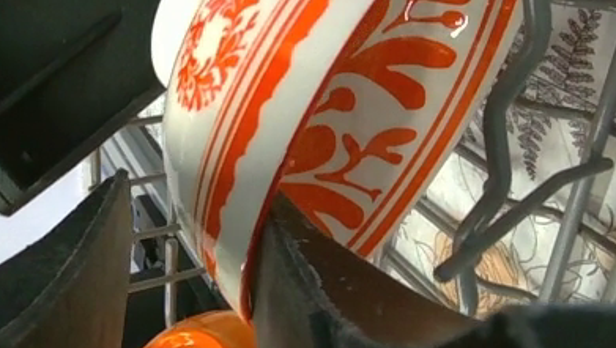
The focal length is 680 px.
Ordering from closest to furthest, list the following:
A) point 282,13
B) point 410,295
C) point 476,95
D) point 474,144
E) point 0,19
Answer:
1. point 410,295
2. point 282,13
3. point 0,19
4. point 476,95
5. point 474,144

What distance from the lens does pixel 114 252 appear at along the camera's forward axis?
11.7 centimetres

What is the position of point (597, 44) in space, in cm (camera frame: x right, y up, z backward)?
(7.0, 3.2, -17.9)

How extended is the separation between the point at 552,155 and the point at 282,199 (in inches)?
3.95

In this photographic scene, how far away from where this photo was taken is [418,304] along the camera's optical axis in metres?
0.083

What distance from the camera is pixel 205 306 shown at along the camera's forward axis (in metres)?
0.442

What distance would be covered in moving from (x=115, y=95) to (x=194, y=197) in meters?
0.059

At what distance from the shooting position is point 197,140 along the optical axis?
13.1cm

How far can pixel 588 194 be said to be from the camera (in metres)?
0.187

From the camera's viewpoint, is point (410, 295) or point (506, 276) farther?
point (506, 276)

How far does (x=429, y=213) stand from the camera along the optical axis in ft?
0.789

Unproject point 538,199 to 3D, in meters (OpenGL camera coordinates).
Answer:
(0.058, -0.006, -0.191)

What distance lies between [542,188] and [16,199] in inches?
5.30

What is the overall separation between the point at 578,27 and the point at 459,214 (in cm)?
7.4

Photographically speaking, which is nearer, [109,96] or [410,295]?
[410,295]

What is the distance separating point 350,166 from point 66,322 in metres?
0.118

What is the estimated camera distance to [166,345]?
0.262m

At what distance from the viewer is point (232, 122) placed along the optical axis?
4.90 inches

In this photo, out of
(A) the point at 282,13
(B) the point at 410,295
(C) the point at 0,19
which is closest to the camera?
(B) the point at 410,295

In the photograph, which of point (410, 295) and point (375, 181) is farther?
point (375, 181)

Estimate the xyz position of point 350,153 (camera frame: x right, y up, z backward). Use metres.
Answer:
(0.010, 0.006, -0.187)

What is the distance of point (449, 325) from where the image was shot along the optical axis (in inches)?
2.99

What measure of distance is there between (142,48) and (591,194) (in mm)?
122
